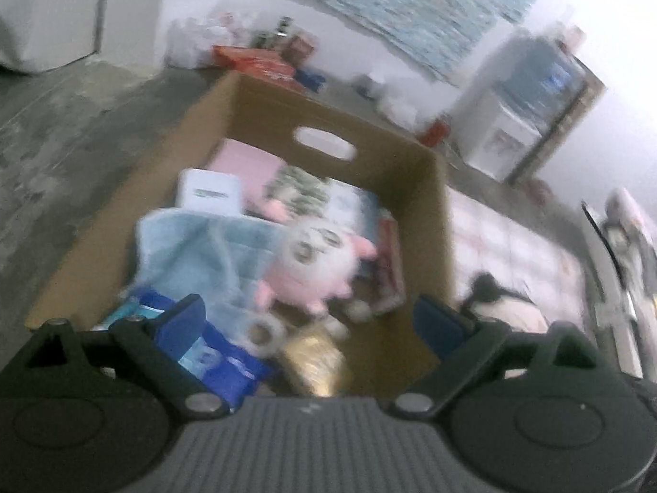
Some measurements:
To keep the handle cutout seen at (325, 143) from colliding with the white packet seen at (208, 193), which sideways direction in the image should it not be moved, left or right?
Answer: left
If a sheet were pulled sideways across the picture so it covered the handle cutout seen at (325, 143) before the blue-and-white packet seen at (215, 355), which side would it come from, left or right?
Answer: right
